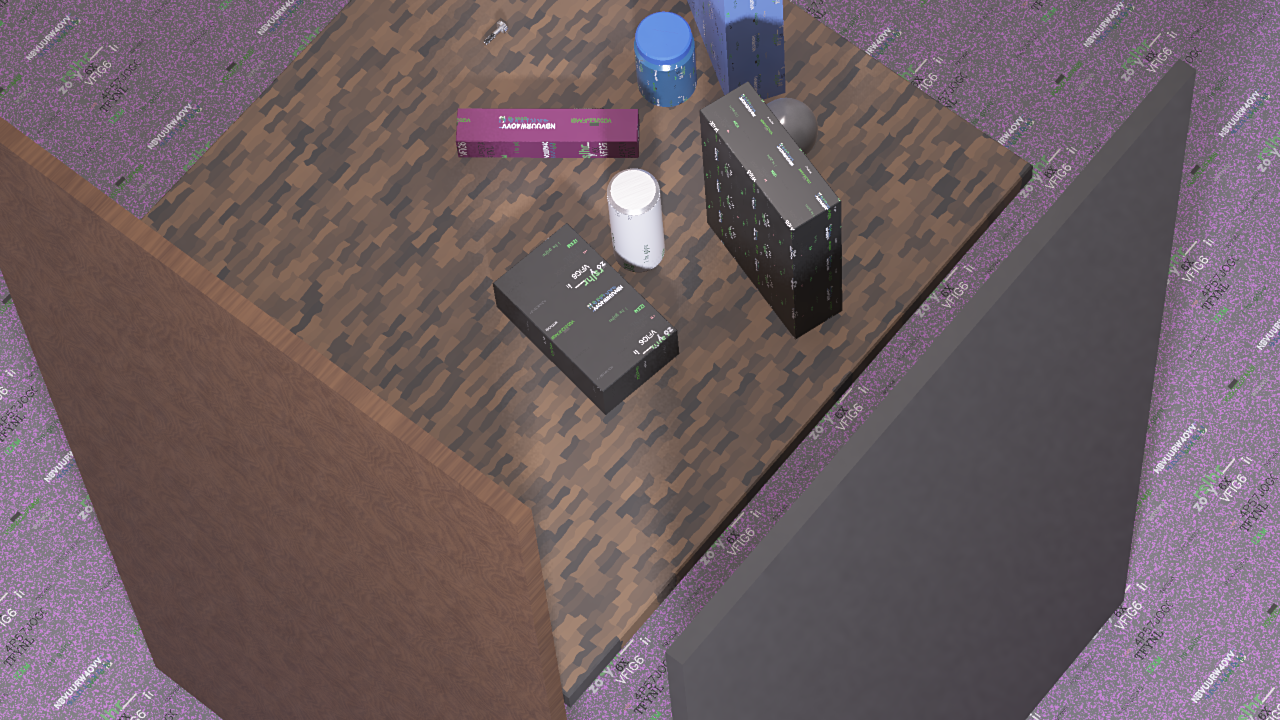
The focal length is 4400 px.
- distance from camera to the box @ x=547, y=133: 4.5m
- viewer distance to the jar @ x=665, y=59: 4.5m
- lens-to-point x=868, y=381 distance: 5.5m
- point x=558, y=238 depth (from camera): 4.5m
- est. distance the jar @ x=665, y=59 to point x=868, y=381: 1.1m
